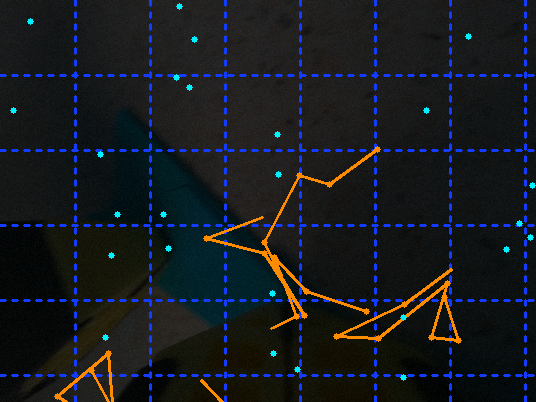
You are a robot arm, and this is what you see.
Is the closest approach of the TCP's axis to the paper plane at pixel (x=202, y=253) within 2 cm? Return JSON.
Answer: {"result": false}
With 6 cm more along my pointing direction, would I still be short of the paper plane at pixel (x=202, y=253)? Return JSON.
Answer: {"result": false}
